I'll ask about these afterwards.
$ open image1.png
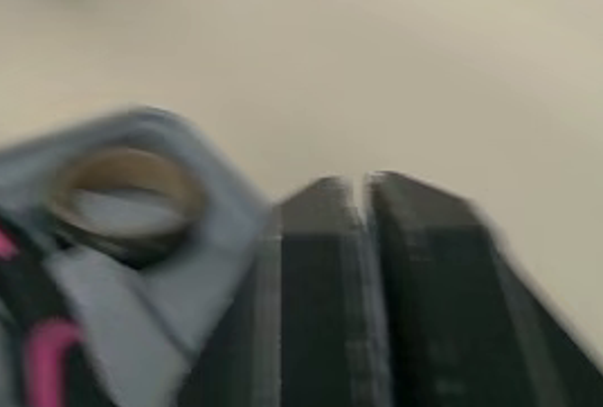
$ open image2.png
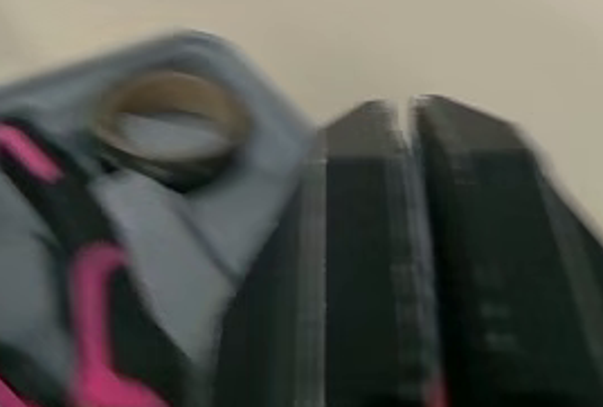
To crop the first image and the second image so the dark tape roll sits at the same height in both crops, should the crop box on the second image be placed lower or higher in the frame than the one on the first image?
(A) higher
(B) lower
A
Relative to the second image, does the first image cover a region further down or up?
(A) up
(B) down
A
